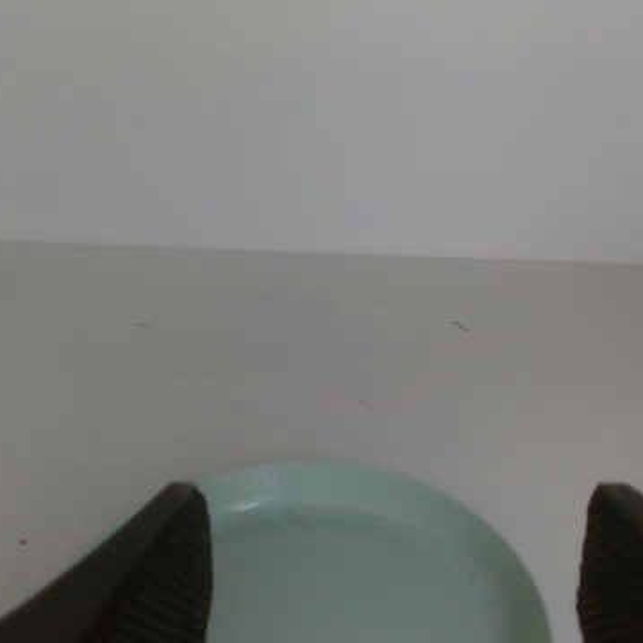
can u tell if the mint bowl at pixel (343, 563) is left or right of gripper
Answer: left
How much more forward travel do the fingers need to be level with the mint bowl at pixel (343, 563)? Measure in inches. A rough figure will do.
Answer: 7 in
